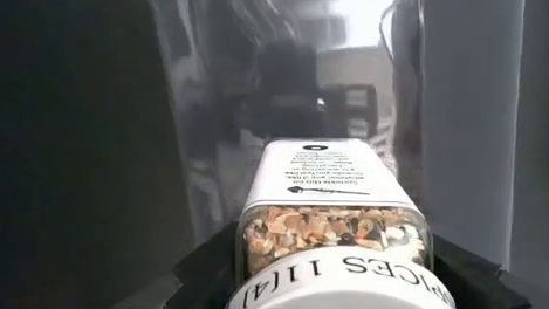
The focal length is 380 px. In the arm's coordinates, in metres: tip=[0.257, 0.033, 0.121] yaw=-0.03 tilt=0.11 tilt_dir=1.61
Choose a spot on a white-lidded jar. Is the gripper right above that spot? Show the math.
White-lidded jar: at (335, 268)
Going straight down, the gripper lands at: (322, 237)
Error right in the picture ≈ -0.001 m
Error up in the picture ≈ 0.014 m (measured parallel to the ground, though from here the point appears below the landing spot)
Picture right, in the arm's axes = (cos(yaw), sin(yaw)) = (cos(-0.03), sin(-0.03)) = (1.000, -0.030)
Picture up, in the arm's axes = (-sin(yaw), cos(yaw)) = (0.030, 1.000)
Move = error right × picture right + error up × picture up = -0.001 × (1.000, -0.030) + 0.014 × (0.030, 1.000) = (-0.001, 0.014) m
Goal = tip + move = (0.257, 0.033) + (-0.001, 0.014) = (0.256, 0.047) m
Distance to move = √((-0.001)² + 0.014²) = 0.014 m
Lined up (within 0.02 m)? 0.014 < 0.02, so yes
